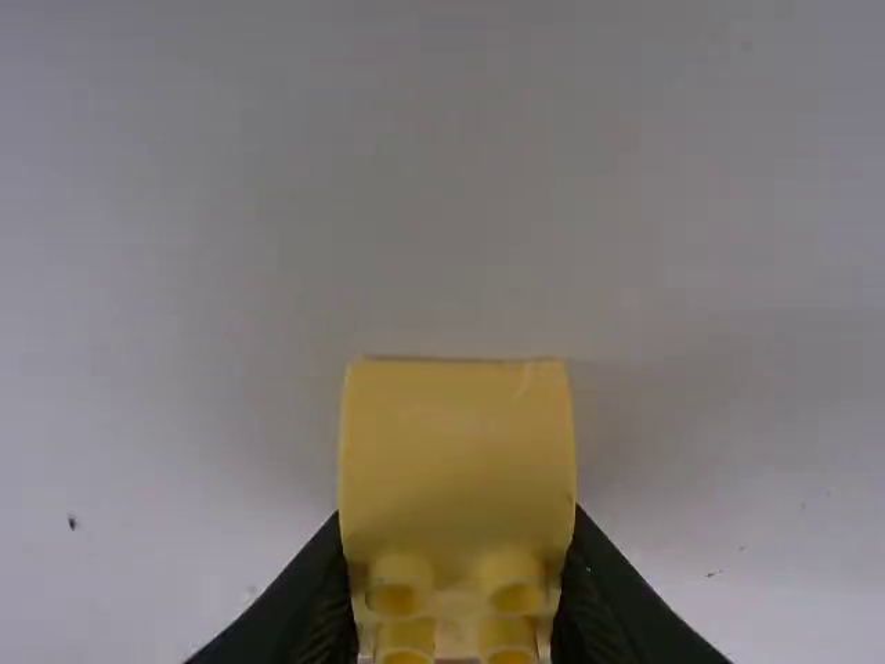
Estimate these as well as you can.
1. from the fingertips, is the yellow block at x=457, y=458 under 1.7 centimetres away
No.
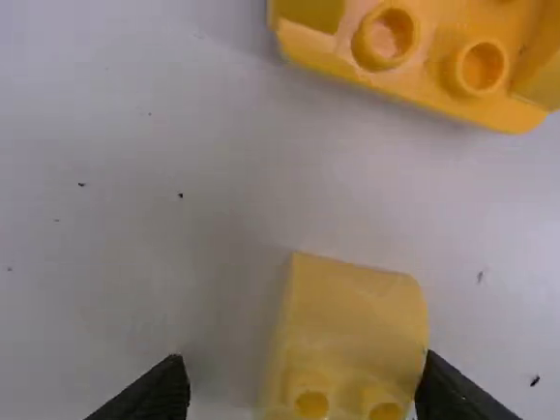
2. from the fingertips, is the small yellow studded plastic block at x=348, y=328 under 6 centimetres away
Yes.
